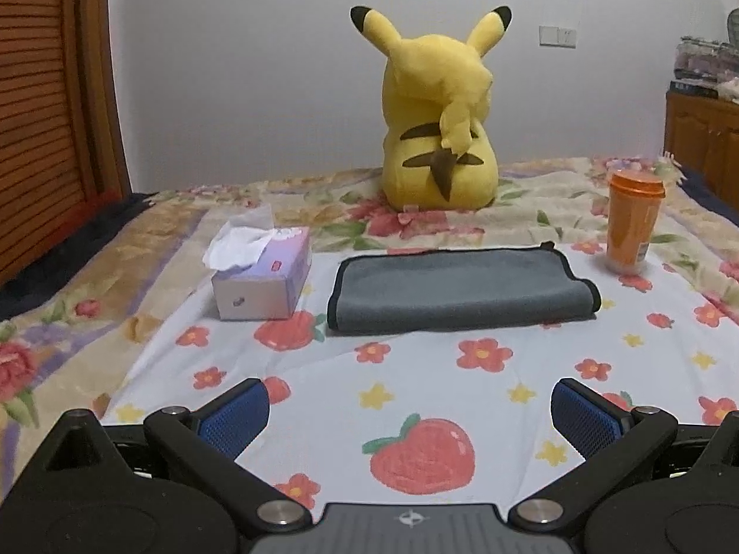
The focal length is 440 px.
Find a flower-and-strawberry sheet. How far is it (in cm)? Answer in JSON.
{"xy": [414, 417], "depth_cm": 34.6}
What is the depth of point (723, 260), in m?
0.642
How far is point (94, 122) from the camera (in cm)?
74.5
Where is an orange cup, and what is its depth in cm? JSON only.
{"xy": [637, 193], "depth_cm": 50.5}
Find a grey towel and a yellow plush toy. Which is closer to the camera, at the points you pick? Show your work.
Grey towel: at (486, 286), depth ≈ 51.2 cm
Yellow plush toy: at (440, 161), depth ≈ 77.7 cm
Comparison: 51.2 < 77.7
Closer to the camera: grey towel
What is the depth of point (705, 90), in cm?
145.8
